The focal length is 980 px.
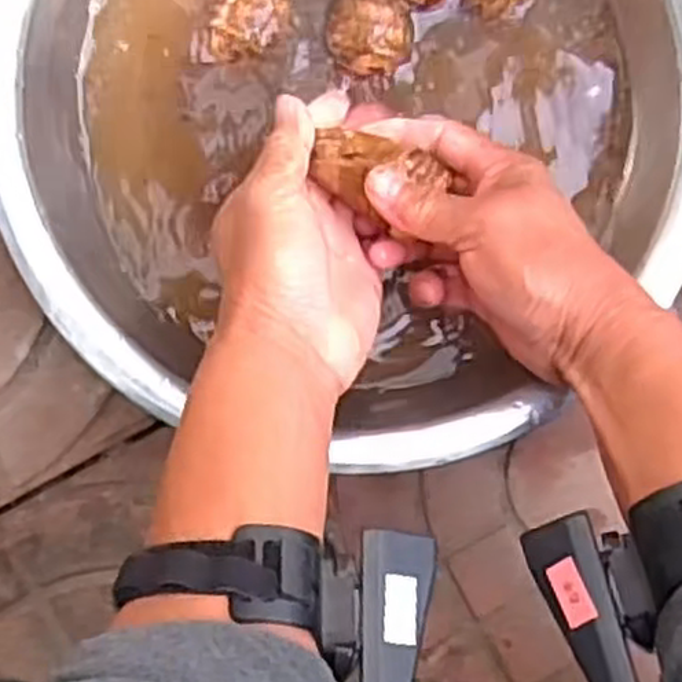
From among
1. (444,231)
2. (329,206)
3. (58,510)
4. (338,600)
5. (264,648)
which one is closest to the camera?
(264,648)

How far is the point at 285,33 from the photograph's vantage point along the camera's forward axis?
1.617ft

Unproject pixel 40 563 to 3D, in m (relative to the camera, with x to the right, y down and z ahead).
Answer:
(-0.166, 0.123, 0.545)

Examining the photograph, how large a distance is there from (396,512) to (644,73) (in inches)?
10.52

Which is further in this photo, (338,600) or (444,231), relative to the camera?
(444,231)

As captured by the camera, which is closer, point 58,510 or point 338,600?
point 338,600

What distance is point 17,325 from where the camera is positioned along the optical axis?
53.1cm

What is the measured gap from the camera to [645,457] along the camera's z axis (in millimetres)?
370

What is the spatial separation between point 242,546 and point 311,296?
0.372 ft

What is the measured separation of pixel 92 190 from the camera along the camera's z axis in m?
0.488

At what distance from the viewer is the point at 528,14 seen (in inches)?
19.54

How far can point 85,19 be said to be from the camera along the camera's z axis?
477 mm

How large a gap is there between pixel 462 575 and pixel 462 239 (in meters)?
0.227

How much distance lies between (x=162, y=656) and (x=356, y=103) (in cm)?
30.3

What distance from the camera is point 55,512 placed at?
21.43 inches

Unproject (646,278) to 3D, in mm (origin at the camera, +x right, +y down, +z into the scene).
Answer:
(149, -31, 475)

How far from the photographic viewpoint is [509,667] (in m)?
0.558

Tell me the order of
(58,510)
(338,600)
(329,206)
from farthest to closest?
(58,510) > (329,206) > (338,600)

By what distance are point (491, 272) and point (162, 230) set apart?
0.185 m

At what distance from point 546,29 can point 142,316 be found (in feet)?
0.830

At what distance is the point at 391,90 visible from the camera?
0.498m

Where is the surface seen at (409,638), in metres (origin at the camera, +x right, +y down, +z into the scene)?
(0.025, 0.107, 0.355)

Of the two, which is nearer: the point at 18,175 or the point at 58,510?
the point at 18,175
